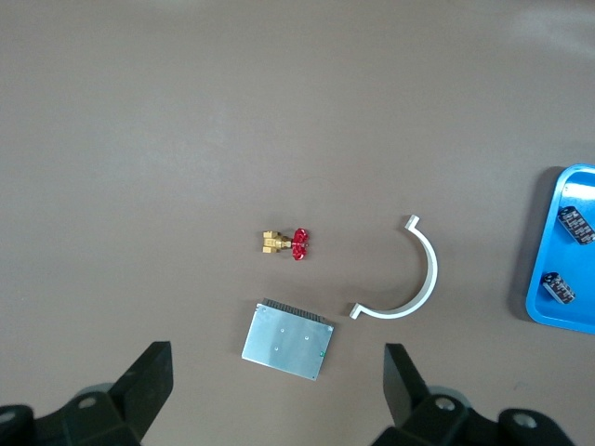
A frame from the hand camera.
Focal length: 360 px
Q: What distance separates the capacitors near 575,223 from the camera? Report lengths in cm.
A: 57 cm or so.
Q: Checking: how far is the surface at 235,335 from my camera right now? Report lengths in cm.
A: About 63 cm.
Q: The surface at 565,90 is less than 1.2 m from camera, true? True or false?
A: true
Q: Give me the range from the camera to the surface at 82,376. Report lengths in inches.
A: Close to 25 in.
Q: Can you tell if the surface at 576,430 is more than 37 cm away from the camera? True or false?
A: true
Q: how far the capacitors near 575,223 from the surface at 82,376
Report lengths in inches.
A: The distance is about 35 in.
